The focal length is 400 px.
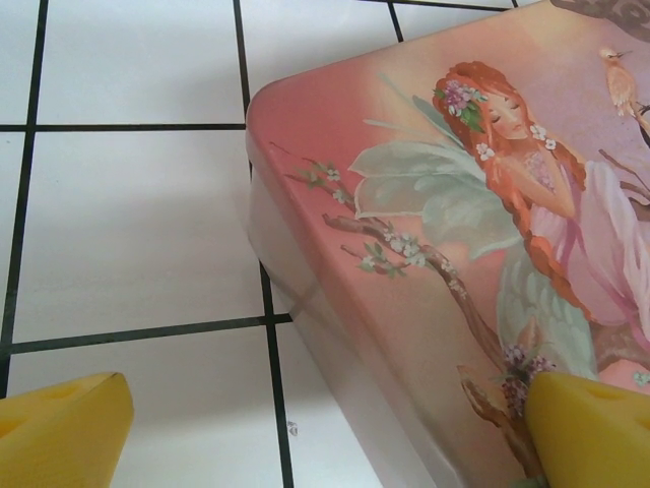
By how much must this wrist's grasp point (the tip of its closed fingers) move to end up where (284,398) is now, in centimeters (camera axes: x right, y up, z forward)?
(-1.7, -2.7, 6.8)

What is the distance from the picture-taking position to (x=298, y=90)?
11.3 centimetres

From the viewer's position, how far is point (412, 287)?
0.096 m

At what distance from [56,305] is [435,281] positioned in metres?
0.146

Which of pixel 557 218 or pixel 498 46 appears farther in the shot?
pixel 498 46

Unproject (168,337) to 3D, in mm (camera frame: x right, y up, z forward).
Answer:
(-62, -36, 161)

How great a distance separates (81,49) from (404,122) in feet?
0.594

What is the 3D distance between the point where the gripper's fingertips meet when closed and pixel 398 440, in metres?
0.027

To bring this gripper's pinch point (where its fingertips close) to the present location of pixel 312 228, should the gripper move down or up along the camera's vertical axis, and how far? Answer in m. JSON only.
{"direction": "up", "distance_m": 0.039}

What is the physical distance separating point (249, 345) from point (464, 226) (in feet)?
0.335

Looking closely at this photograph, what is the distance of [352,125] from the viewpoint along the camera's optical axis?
111 mm

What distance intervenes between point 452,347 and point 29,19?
0.250 metres

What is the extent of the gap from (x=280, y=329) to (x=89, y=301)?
0.254ft

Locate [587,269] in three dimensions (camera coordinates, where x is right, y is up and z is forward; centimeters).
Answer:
(7.1, -0.6, 10.7)

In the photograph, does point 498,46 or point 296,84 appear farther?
point 498,46

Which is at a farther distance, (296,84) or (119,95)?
(119,95)

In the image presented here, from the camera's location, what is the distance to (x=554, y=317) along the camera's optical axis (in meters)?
0.100

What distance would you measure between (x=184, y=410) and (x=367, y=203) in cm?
11.0

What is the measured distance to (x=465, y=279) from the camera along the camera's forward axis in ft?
0.326

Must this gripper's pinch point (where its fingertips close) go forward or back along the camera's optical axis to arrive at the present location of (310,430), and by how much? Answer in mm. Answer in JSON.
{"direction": "forward", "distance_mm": 66}

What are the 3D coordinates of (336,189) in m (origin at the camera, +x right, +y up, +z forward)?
(0.003, 0.014, 0.103)

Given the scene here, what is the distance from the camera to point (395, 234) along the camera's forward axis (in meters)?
0.101

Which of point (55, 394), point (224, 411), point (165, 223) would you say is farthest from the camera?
point (165, 223)

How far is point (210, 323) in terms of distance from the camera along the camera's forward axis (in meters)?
0.166

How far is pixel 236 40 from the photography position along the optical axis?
0.222 meters

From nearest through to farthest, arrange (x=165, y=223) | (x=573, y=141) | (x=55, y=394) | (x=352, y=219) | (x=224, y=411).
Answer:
(x=55, y=394)
(x=352, y=219)
(x=573, y=141)
(x=224, y=411)
(x=165, y=223)

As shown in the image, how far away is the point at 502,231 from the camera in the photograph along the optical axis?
10.7 cm
